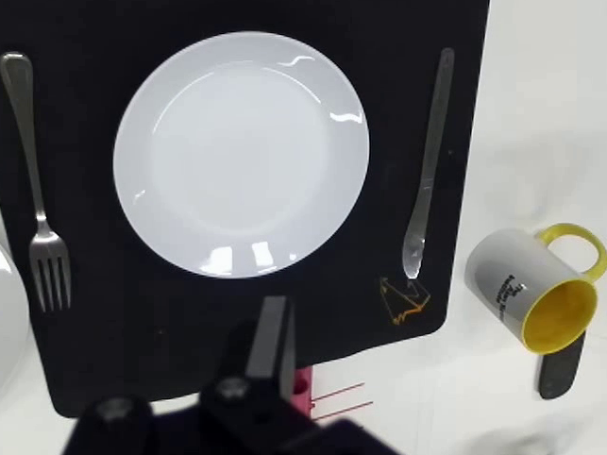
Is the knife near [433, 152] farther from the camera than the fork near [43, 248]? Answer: yes
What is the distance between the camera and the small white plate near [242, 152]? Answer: roughly 484 mm
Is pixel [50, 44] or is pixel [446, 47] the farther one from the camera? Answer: pixel [446, 47]
